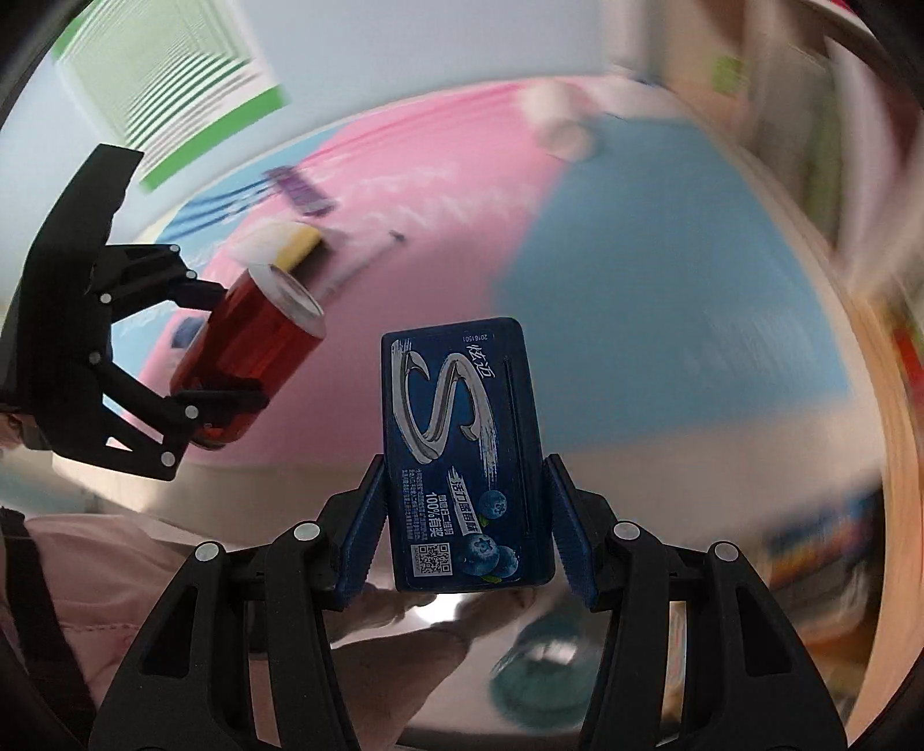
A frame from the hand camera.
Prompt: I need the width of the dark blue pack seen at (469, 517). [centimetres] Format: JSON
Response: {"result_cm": 4.7}

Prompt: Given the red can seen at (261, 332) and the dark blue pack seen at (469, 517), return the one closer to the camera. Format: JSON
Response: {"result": "dark blue pack"}

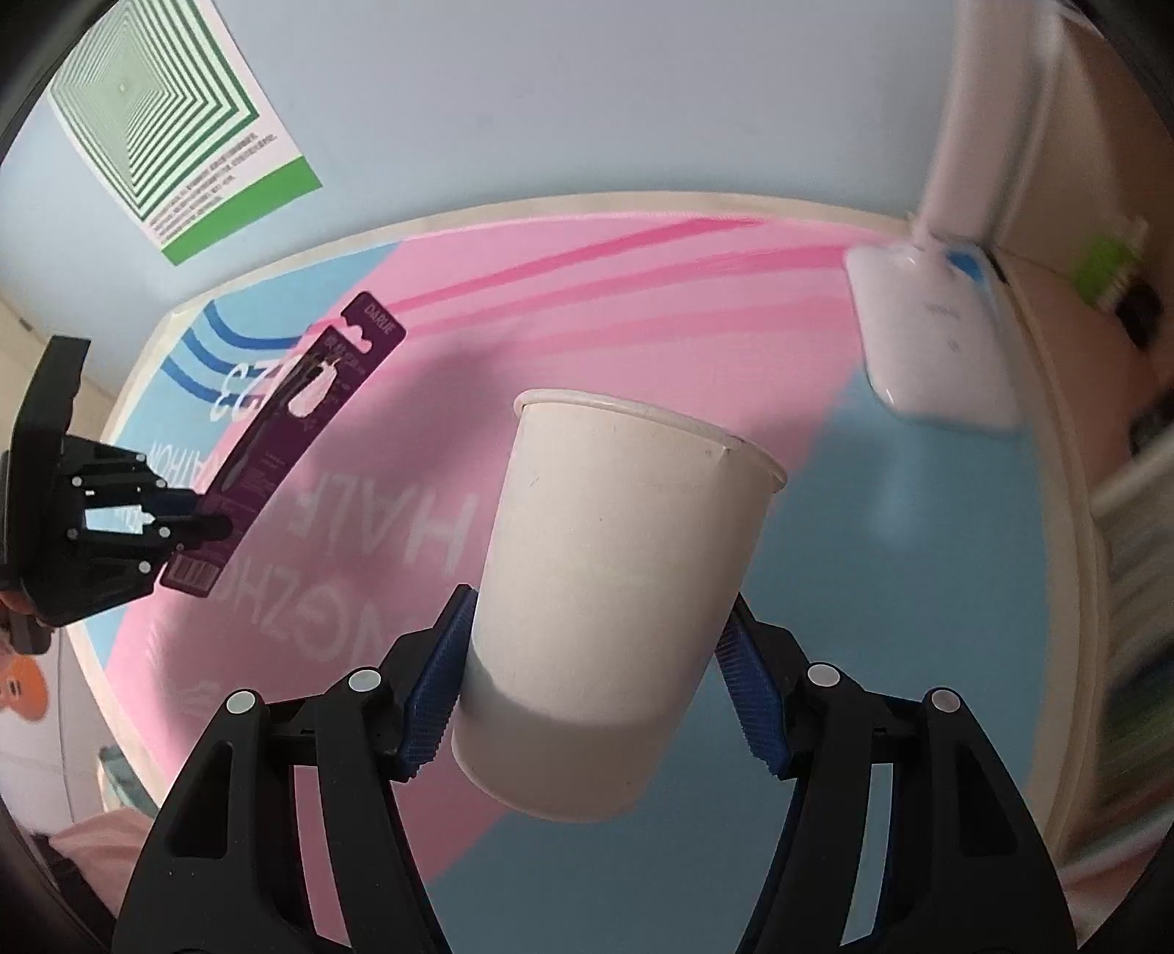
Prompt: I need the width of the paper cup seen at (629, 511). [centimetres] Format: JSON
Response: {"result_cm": 5.1}

